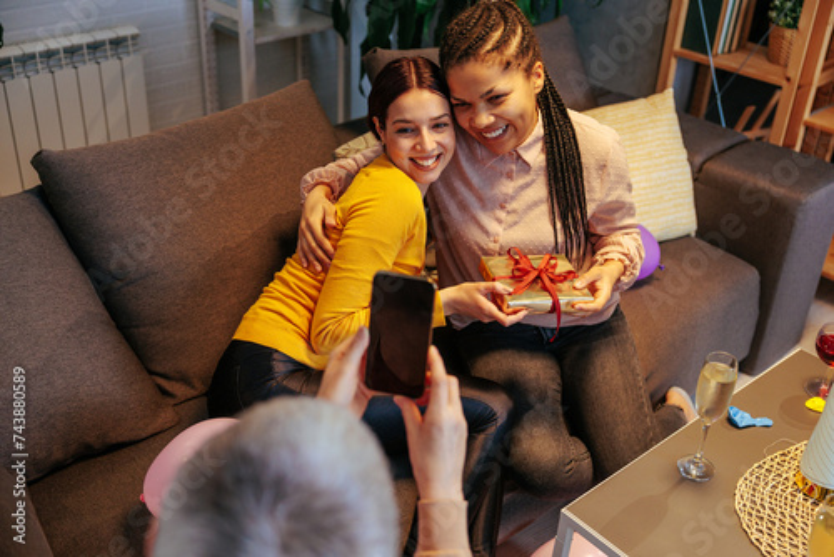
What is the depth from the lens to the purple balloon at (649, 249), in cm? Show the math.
Edge pixels: (640, 224), (640, 280)
True size across the line of sight ~ 14.5 cm
Size in pixels = 280 - 224 = 56 px
Focal length ~ 820 px
Distance = focal length * true size / size in pixels = 820 * 14.5 / 56 = 212.3 cm
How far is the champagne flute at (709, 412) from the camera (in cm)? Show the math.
Edge pixels: (724, 351), (692, 480)
True size across the line of sight ~ 23.1 cm
Size in pixels = sqrt((724 - 692)**2 + (480 - 351)**2) = 133 px
Distance = focal length * true size / size in pixels = 820 * 23.1 / 133 = 142.4 cm
